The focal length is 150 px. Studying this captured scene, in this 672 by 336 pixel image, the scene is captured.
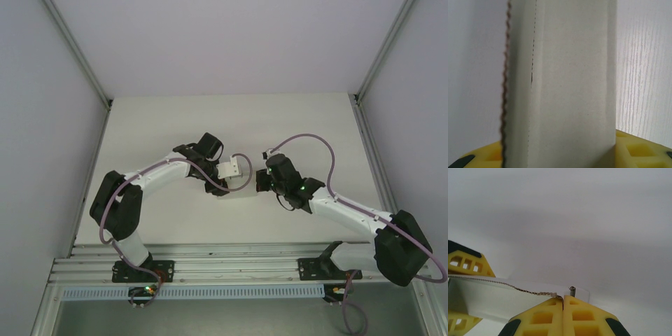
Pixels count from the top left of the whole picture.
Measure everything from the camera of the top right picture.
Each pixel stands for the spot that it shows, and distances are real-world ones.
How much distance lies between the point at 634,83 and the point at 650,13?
8.3 centimetres

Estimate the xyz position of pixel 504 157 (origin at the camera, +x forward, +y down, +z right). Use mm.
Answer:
(75, 35, -27)

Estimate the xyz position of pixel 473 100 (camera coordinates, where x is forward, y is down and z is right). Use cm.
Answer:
(16.3, 1.7, -9.1)

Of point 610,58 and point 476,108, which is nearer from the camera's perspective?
point 610,58

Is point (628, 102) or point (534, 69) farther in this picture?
point (628, 102)

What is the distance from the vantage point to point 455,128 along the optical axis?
16.1cm

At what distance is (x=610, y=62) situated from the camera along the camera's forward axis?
0.070 metres

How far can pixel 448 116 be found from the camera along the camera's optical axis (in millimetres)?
161

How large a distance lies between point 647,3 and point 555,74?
0.171 metres

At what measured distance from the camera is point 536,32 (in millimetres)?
65

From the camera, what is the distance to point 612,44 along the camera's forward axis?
7.1cm

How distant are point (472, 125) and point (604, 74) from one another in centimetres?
15.2

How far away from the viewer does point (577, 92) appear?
0.218 ft

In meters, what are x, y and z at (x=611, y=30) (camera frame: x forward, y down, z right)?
(0.071, -0.025, 0.024)

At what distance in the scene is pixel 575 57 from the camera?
0.220ft

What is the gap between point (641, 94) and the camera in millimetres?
167

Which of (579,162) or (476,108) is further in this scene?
(476,108)

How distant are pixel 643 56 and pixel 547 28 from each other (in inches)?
5.62

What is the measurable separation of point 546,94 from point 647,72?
0.482 ft

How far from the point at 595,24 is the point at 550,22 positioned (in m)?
0.021

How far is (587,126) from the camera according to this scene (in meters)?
0.066
